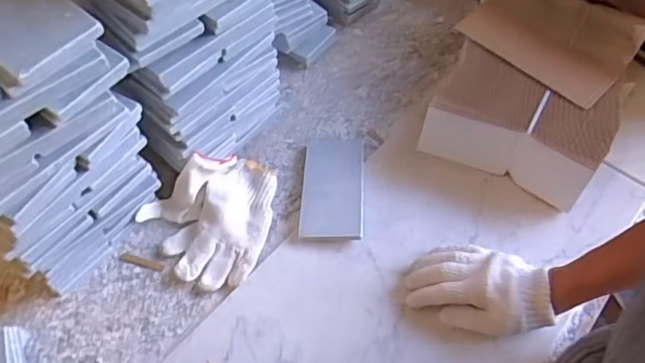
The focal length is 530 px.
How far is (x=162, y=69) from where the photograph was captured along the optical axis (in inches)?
21.08

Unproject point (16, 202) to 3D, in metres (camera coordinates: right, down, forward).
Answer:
(-0.268, 0.018, 0.470)

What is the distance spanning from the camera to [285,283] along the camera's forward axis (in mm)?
605

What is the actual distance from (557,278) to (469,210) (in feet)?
0.469

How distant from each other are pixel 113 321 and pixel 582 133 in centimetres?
58.0

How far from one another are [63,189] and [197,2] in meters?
0.218

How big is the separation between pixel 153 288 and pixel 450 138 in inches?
15.78

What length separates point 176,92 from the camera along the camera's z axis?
1.814 feet

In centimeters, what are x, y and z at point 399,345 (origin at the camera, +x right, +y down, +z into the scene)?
(8.3, 17.7, 56.6)

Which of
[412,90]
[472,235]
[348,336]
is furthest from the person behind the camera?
[412,90]

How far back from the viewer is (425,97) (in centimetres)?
75.1

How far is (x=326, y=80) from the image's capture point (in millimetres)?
778

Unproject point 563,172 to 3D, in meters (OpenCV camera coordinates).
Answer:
(0.278, -0.010, 0.608)

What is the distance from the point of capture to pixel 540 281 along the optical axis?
0.553 meters

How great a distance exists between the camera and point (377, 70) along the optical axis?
78.1 centimetres

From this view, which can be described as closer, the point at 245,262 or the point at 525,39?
the point at 245,262

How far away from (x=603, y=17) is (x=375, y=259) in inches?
17.83

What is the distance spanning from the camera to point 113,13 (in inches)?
19.92

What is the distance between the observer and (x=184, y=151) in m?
0.610

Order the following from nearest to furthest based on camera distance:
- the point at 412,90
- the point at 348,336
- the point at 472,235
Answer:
1. the point at 348,336
2. the point at 472,235
3. the point at 412,90

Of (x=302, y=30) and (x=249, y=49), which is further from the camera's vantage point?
(x=302, y=30)

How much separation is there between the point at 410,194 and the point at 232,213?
223 millimetres

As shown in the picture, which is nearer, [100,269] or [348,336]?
[348,336]
